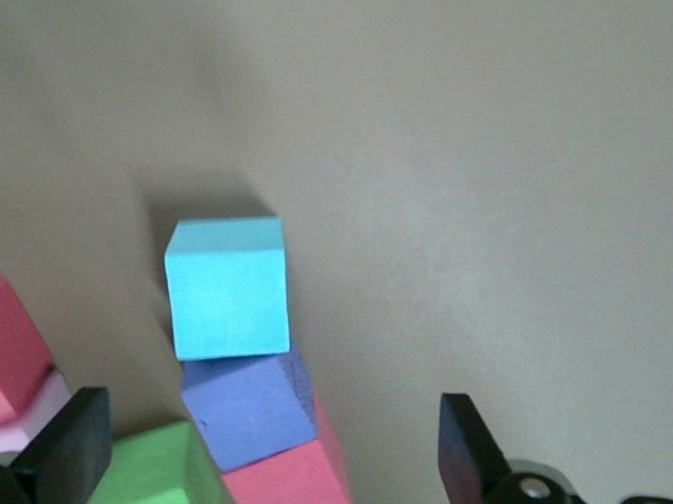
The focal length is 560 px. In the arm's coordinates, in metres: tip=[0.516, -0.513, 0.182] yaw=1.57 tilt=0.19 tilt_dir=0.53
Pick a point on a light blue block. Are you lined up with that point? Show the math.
Light blue block: at (225, 264)
Where the gripper would land: (266, 272)
Offset right in the picture ≈ -0.021 m
Offset up in the picture ≈ 0.005 m
Picture right, in the arm's axes = (cos(yaw), sin(yaw)) = (cos(1.57), sin(1.57)) = (0.001, 1.000)
Picture up, in the arm's axes = (-sin(yaw), cos(yaw)) = (-1.000, 0.001)
Move = offset right × picture right + offset up × picture up = -0.021 × (0.001, 1.000) + 0.005 × (-1.000, 0.001) = (-0.005, -0.021) m
Goal = tip + move = (0.516, -0.513) + (-0.005, -0.021) = (0.511, -0.534) m
Length of the move = √((-0.005)² + (-0.021)²) = 0.022 m
Lined up (within 0.02 m)? 0.022 ≥ 0.02, so no
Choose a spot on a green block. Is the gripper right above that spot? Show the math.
Green block: at (157, 498)
Where the gripper would land: (266, 272)
Offset right in the picture ≈ -0.069 m
Offset up in the picture ≈ -0.139 m
Picture right, in the arm's axes = (cos(yaw), sin(yaw)) = (cos(1.57), sin(1.57)) = (0.001, 1.000)
Picture up, in the arm's axes = (-sin(yaw), cos(yaw)) = (-1.000, 0.001)
Move = offset right × picture right + offset up × picture up = -0.069 × (0.001, 1.000) + (-0.139) × (-1.000, 0.001) = (0.139, -0.069) m
Goal = tip + move = (0.516, -0.513) + (0.139, -0.069) = (0.655, -0.582) m
Length of the move = √(0.139² + (-0.069)²) = 0.155 m
Lined up (within 0.02 m)? 0.155 ≥ 0.02, so no
